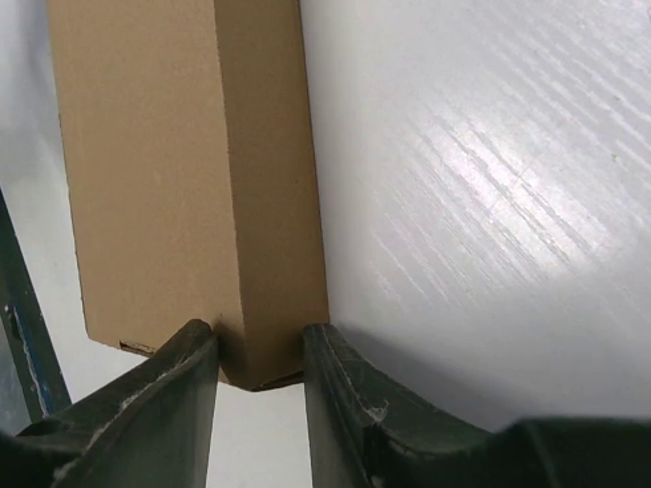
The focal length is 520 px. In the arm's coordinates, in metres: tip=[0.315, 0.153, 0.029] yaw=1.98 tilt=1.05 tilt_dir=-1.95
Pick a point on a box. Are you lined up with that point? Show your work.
Box: at (177, 44)
Spot straight below the gripper: (261, 331)
Error right in the picture ≈ -0.025 m
Error up in the picture ≈ 0.080 m
Picture right, in the arm's axes = (cos(yaw), sin(yaw)) = (cos(1.98), sin(1.98)) = (-0.398, 0.917)
Picture up, in the arm's axes = (-sin(yaw), cos(yaw)) = (-0.917, -0.398)
Move = error right × picture right + error up × picture up = -0.025 × (-0.398, 0.917) + 0.080 × (-0.917, -0.398) = (-0.063, -0.055) m
Goal = tip + move = (0.315, 0.153) + (-0.063, -0.055) = (0.252, 0.098) m
Length of the move = √((-0.063)² + (-0.055)²) = 0.084 m
Lined up (within 0.02 m)? 0.084 ≥ 0.02, so no
